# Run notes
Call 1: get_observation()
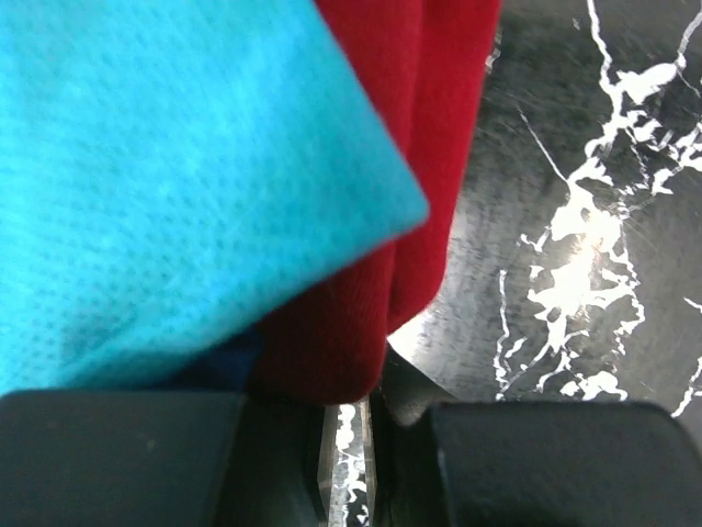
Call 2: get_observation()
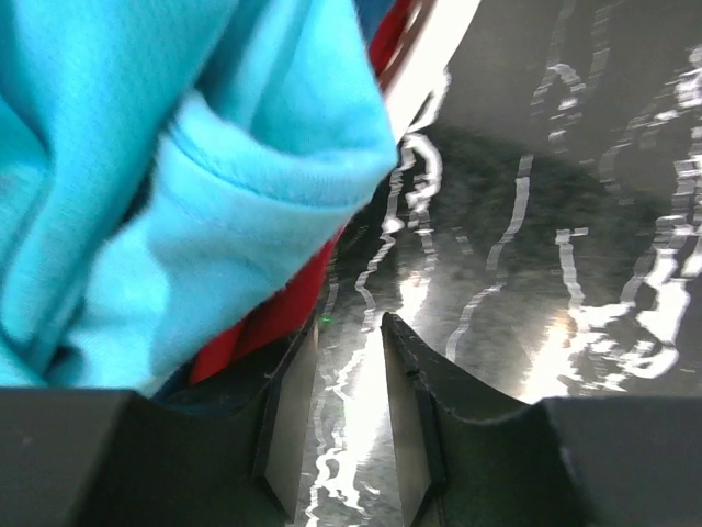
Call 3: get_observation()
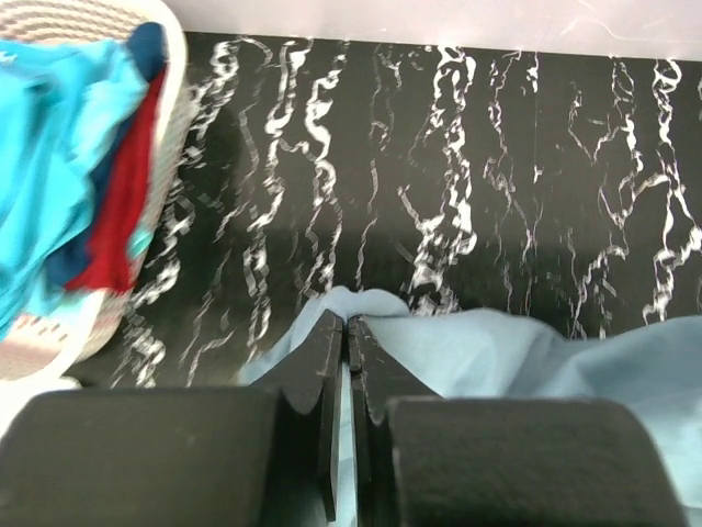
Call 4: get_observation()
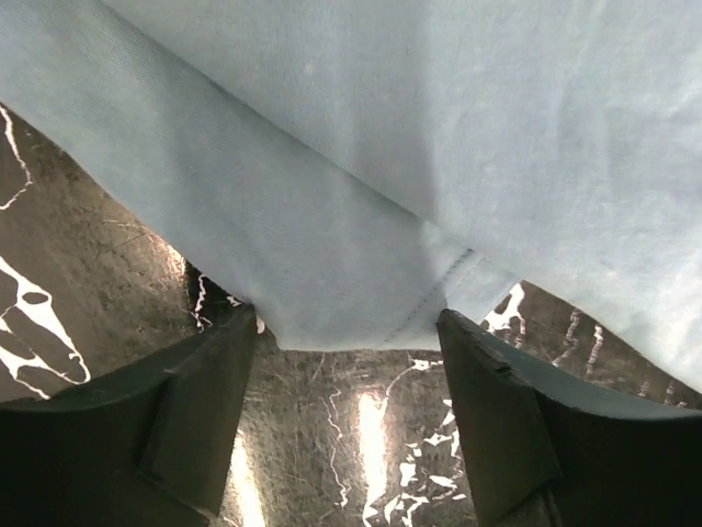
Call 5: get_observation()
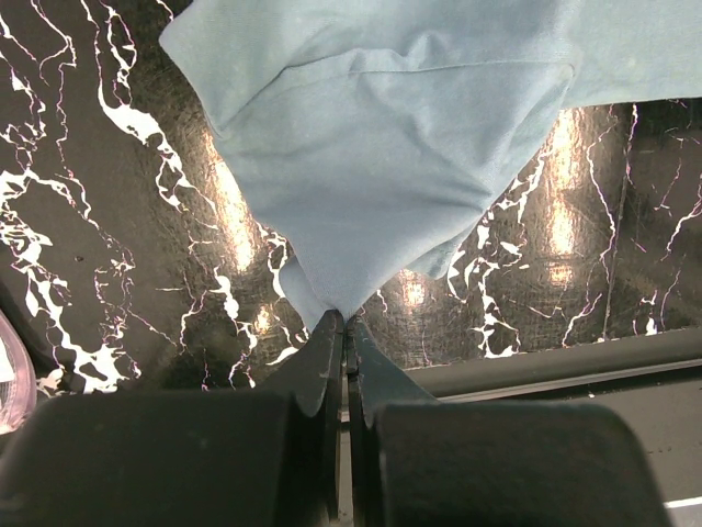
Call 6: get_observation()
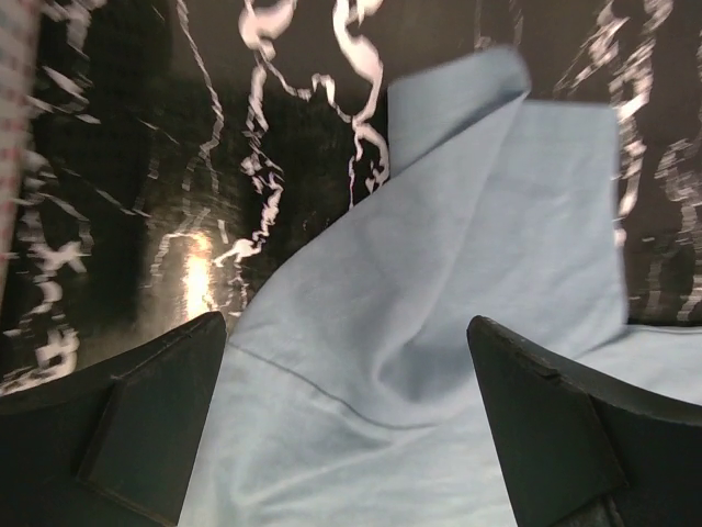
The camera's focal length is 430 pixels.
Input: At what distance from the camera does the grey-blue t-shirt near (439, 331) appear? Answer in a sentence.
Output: Along the camera's viewing axis, the grey-blue t-shirt near (439, 331) is 8.9 inches out.
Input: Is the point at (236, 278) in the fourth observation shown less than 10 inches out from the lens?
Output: Yes
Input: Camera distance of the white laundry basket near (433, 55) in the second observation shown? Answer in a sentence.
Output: The estimated depth of the white laundry basket near (433, 55) in the second observation shown from the camera is 4.1 inches.
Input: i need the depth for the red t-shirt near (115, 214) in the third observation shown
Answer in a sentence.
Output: The red t-shirt near (115, 214) in the third observation shown has a depth from the camera of 12.0 inches.
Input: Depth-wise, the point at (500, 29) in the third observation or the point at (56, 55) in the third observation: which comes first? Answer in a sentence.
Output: Measured from the camera, the closer of the point at (500, 29) in the third observation and the point at (56, 55) in the third observation is the point at (56, 55) in the third observation.
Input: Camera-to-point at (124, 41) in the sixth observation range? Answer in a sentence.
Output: The distance between the camera and the point at (124, 41) in the sixth observation comes out to 7.0 inches.
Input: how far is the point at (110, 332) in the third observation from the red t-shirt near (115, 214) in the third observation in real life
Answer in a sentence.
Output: Measured point to point, the red t-shirt near (115, 214) in the third observation and the point at (110, 332) in the third observation are 5.3 inches apart.
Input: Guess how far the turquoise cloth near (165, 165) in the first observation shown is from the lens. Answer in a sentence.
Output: From the lens, the turquoise cloth near (165, 165) in the first observation shown is about 2.4 inches away.
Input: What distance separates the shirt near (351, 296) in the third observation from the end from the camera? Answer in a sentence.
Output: By my estimate, the shirt near (351, 296) in the third observation from the end is 5.8 inches from the camera.
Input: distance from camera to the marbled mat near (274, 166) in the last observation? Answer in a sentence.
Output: By my estimate, the marbled mat near (274, 166) in the last observation is 7.8 inches from the camera.
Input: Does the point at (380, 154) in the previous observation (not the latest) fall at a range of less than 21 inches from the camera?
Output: Yes
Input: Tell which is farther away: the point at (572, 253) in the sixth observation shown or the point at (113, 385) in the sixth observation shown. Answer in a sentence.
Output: Of the point at (572, 253) in the sixth observation shown and the point at (113, 385) in the sixth observation shown, the camera is farther from the point at (572, 253) in the sixth observation shown.
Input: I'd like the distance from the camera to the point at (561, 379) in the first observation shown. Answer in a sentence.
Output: The distance between the lens and the point at (561, 379) in the first observation shown is 7.7 inches.
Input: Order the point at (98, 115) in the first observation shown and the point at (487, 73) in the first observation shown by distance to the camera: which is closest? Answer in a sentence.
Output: Weighing the point at (98, 115) in the first observation shown against the point at (487, 73) in the first observation shown for camera distance, the nearer is the point at (98, 115) in the first observation shown.
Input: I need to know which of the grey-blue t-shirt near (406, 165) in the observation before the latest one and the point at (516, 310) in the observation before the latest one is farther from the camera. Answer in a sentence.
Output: Between the grey-blue t-shirt near (406, 165) in the observation before the latest one and the point at (516, 310) in the observation before the latest one, the one lying at greater depth is the point at (516, 310) in the observation before the latest one.
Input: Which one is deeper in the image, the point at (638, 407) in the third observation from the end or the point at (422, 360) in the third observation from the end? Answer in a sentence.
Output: From the camera's viewpoint, the farther of the point at (422, 360) in the third observation from the end and the point at (638, 407) in the third observation from the end is the point at (422, 360) in the third observation from the end.
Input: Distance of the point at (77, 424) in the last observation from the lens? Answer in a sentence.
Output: The point at (77, 424) in the last observation lies at roughly 2.8 inches from the camera.
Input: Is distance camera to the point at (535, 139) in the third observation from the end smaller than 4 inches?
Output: No
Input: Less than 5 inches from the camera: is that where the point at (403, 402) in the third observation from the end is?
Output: No
